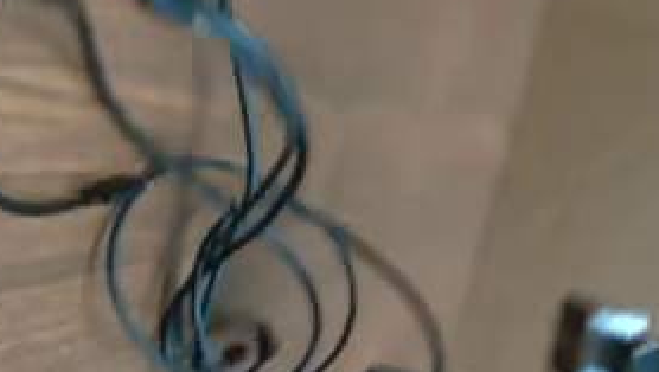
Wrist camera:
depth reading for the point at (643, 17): 91.5 cm.
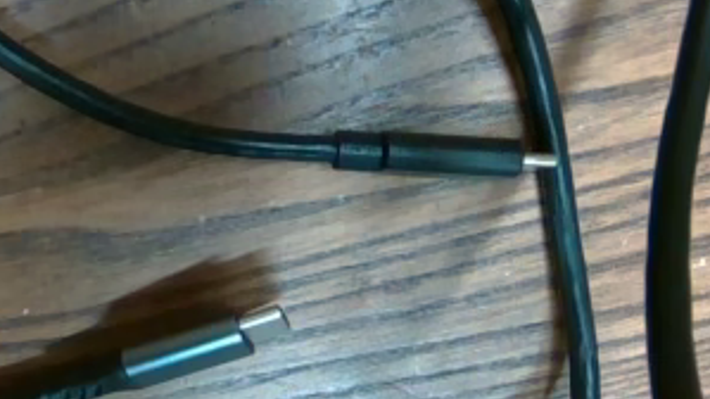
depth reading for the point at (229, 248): 13.2 cm.
